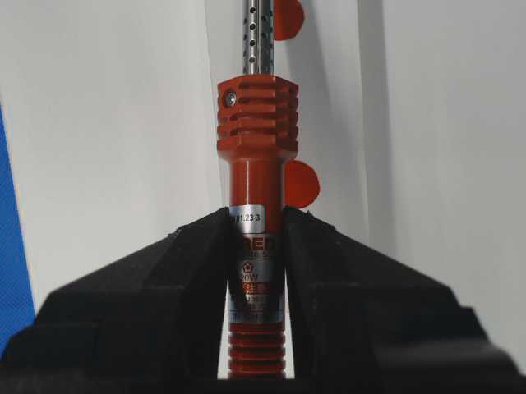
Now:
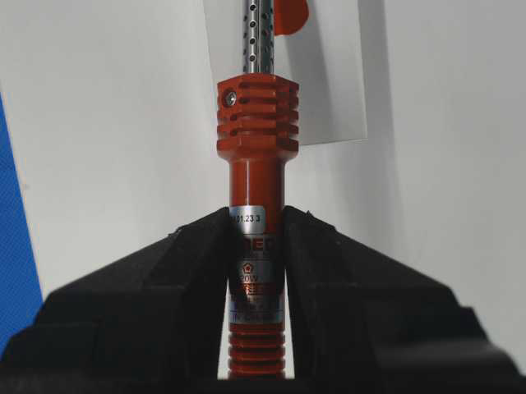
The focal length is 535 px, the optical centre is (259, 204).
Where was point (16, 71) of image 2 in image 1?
[39, 220]
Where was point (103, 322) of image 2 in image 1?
on the gripper
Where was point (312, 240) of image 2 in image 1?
on the gripper
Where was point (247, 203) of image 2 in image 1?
moved
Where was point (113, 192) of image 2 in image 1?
hidden
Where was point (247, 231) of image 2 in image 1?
moved
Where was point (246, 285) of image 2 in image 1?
moved
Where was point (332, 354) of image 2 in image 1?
on the gripper
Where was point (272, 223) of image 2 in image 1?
moved
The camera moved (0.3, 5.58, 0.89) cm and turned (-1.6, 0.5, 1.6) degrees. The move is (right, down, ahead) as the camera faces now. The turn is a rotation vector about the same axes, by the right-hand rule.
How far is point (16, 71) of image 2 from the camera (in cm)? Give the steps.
Same point in image 1: (39, 220)
Lens distortion: small
Corrected for the turn = (39, 220) rotated by (1.6, -0.5, -1.6) degrees = (34, 211)
Disparity in y = 211 − 71 = 140 px
Pixels from centre = 211 − 204 = 7 px
Depth = (focal length × move down − pixels from centre × move ahead) / disparity = (535 × 5.58 − 7 × 0.89) / 140 = (2985.3 − 6.23) / 140 = 2979.07 / 140 = 21.3 cm
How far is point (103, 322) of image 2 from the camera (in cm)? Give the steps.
Same point in image 1: it moves with the camera, so can't triangulate
Depth ≈ 7.7 cm
